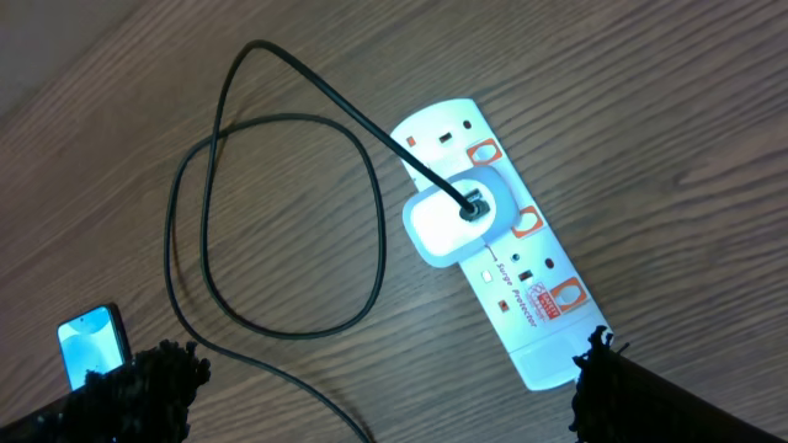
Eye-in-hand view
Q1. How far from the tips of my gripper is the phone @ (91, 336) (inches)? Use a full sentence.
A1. The distance separating the phone @ (91, 336) from the fingertips is 17 inches.

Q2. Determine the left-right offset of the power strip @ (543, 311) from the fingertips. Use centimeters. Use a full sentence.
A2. The left-right offset of the power strip @ (543, 311) with respect to the end effector is 10 centimeters right.

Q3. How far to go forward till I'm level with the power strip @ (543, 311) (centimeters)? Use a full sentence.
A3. Looking down the gripper's axis, the fingertips are behind the power strip @ (543, 311) by 14 centimeters.

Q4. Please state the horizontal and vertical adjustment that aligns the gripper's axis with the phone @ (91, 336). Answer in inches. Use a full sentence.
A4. The sideways and vertical offset from the gripper's axis to the phone @ (91, 336) is 12 inches left and 8 inches down.

